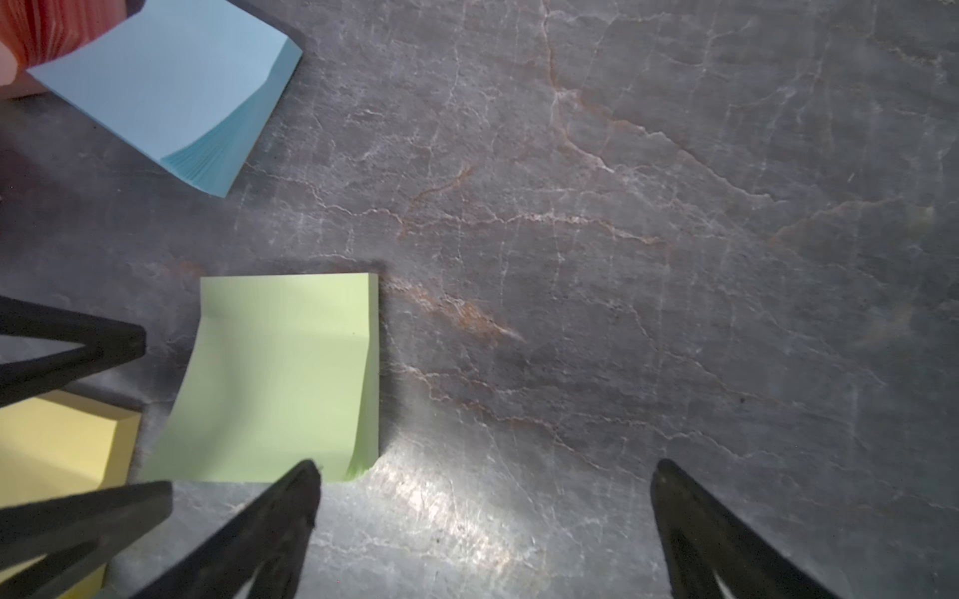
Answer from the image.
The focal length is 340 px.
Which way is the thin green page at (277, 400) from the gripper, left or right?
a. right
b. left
b.
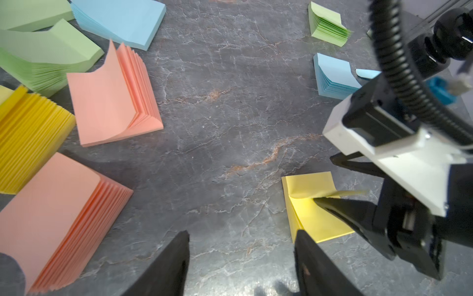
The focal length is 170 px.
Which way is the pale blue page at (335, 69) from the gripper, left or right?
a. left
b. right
b.
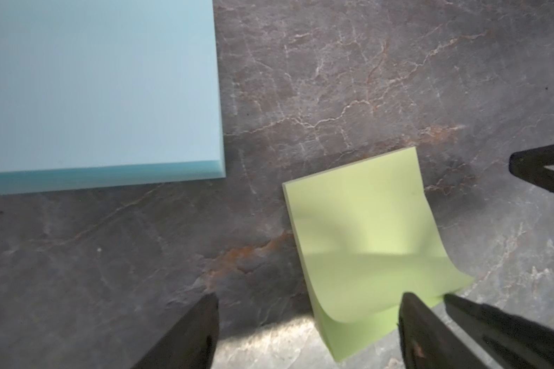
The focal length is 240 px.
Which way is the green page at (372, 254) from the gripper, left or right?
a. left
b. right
b.
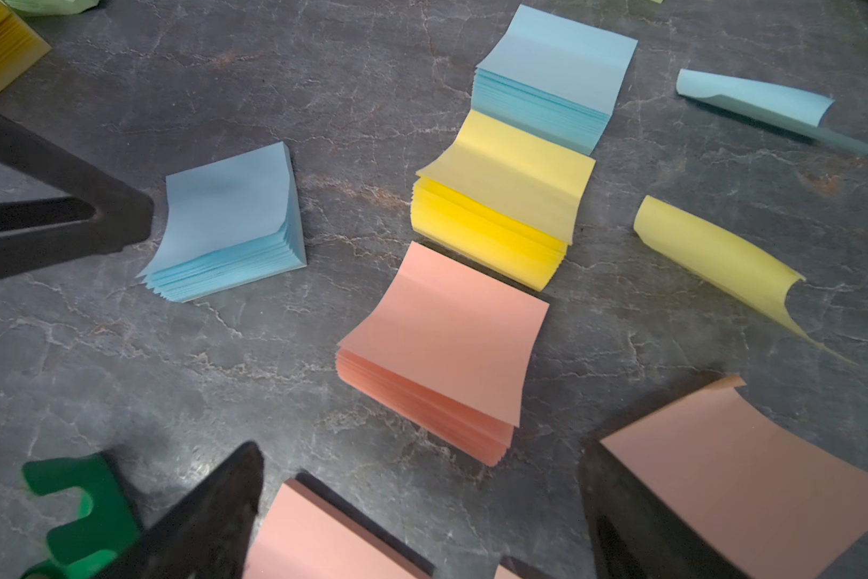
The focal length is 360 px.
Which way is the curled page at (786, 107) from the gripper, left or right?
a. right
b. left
a.
